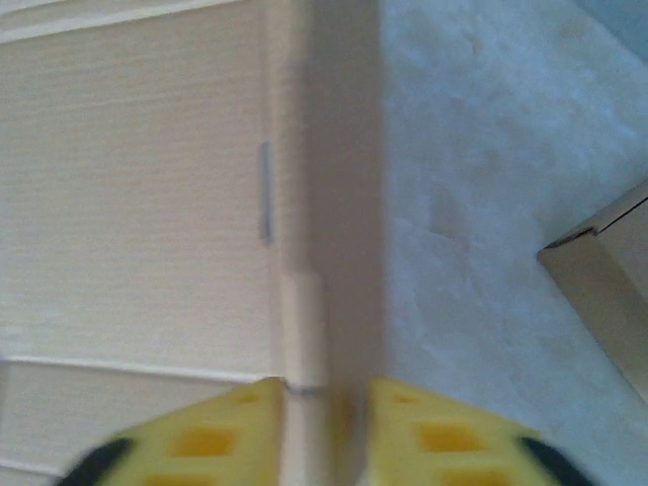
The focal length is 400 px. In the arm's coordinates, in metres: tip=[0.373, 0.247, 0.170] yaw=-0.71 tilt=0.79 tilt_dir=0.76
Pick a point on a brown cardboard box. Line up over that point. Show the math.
Brown cardboard box: at (597, 263)
Spot straight below the gripper: (298, 390)
Error right in the image ≈ 0.179 m
Error up in the image ≈ 0.072 m
Image right, in the arm's axes = (cos(yaw), sin(yaw)) = (cos(-0.71), sin(-0.71)) = (0.758, -0.652)
Image up, in the arm's axes = (-sin(yaw), cos(yaw)) = (0.652, 0.758)
Move = error right * image right + error up * image up = 0.179 * (0.758, -0.652) + 0.072 * (0.652, 0.758) = (0.183, -0.062) m
New position = tip + move = (0.373, 0.247) + (0.183, -0.062) = (0.556, 0.185) m
Length of the move = sqrt(0.183^2 + (-0.062)^2) = 0.193 m
Lined up already (within 0.02 m)? 0.193 >= 0.02, so no
